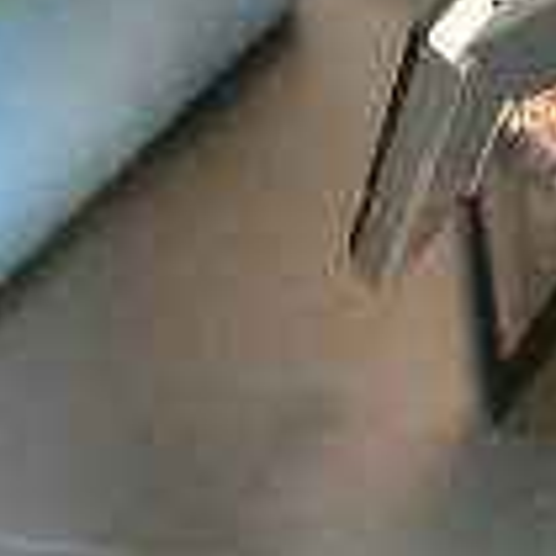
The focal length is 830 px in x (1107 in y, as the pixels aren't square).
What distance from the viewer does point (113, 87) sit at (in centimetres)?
14.7

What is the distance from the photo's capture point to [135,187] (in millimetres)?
168

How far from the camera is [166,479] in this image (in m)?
0.15

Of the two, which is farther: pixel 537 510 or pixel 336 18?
pixel 336 18

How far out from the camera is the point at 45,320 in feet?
0.50

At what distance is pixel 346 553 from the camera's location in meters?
0.15

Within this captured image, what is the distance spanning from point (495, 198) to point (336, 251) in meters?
0.03

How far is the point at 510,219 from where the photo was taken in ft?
0.56

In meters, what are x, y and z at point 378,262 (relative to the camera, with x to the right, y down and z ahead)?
(0.016, -0.002, 0.141)

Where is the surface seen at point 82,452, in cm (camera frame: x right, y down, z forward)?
(-3.5, 2.3, 14.6)

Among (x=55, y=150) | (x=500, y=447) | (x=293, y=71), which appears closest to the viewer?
(x=55, y=150)

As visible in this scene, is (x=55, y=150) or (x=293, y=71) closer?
(x=55, y=150)

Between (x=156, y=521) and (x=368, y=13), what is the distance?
4.08 inches

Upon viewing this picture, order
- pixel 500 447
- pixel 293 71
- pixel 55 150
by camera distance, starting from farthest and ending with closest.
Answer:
pixel 293 71 → pixel 500 447 → pixel 55 150

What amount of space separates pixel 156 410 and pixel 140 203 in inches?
1.33

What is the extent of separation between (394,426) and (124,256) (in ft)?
0.18

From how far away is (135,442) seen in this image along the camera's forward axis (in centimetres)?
14.8

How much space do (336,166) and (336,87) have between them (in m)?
0.02

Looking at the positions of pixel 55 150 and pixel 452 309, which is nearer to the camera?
pixel 55 150

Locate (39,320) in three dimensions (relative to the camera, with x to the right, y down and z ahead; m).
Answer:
(-0.045, 0.006, 0.153)

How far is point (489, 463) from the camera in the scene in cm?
16.0

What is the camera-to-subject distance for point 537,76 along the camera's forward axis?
10.8cm

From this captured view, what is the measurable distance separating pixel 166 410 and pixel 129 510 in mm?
16
